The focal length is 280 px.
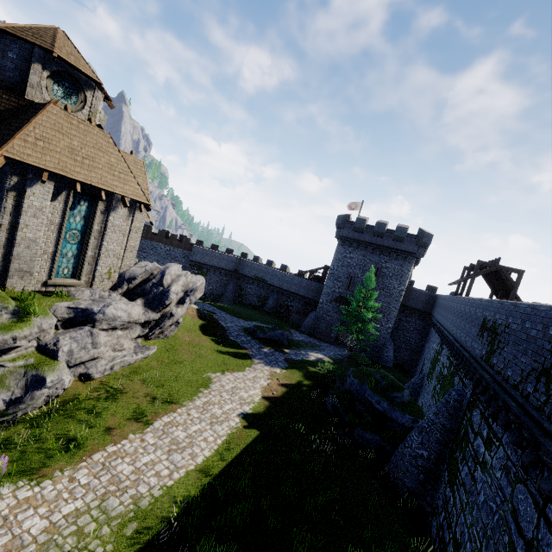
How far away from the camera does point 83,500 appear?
348 inches

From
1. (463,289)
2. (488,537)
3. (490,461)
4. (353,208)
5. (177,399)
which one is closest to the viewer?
(488,537)

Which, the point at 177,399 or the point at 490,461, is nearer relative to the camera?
the point at 490,461

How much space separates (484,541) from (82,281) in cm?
1967

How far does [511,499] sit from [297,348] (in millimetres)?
23508

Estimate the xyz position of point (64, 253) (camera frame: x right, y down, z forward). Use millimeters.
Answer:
(-11202, -1209, 14602)

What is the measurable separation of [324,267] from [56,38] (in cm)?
3577

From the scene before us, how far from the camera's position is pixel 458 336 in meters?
15.9

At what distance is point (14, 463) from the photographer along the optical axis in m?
9.27

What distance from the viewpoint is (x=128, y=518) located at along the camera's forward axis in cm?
873

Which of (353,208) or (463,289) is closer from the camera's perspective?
(463,289)

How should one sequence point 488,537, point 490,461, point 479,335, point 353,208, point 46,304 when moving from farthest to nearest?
point 353,208 → point 46,304 → point 479,335 → point 490,461 → point 488,537

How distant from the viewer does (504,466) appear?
7707mm

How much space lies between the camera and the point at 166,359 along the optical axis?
18.4 meters

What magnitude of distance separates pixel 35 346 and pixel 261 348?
698 inches

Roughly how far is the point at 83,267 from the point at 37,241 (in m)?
2.60

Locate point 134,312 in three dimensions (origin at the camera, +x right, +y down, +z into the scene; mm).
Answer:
(-8249, 2131, 16047)

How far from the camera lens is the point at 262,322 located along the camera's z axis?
3622cm

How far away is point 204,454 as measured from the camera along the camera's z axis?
481 inches

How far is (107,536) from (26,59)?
21031mm

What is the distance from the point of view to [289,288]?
4419 cm

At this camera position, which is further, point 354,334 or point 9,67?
point 354,334

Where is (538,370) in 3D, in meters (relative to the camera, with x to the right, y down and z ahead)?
(6.31, 2.27, 6.63)
